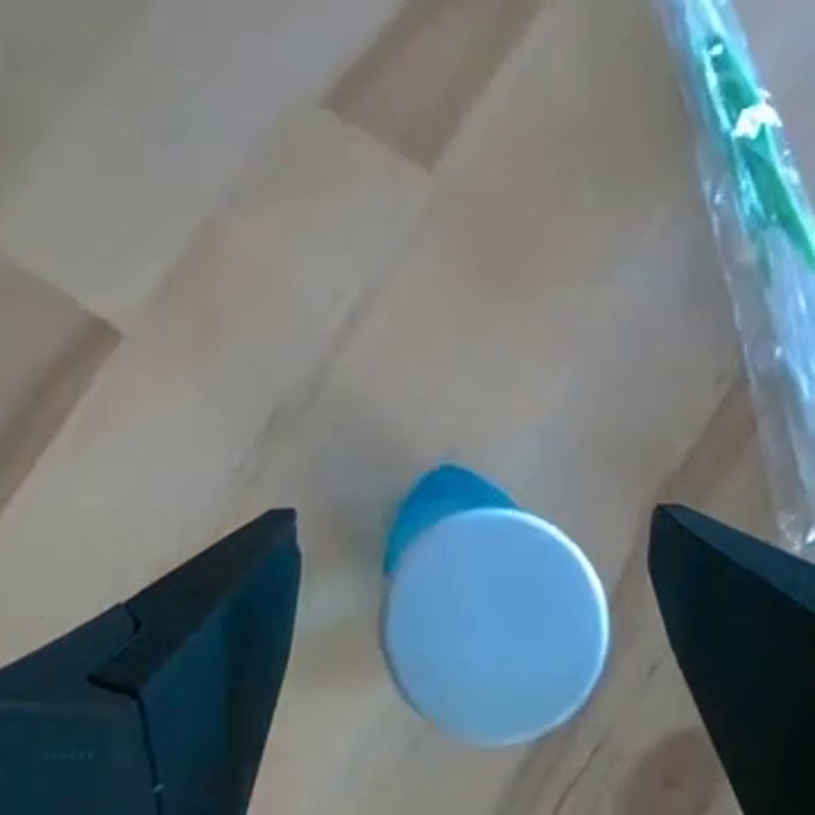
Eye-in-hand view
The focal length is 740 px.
- Check whether the width of the white cap at [494, 623] is under 1 centimetre.
1. No 2. Yes
- 1. No
- Range to the white cap at [494, 623]?
1. 15.0 centimetres 2. 7.0 centimetres
- 2. 7.0 centimetres
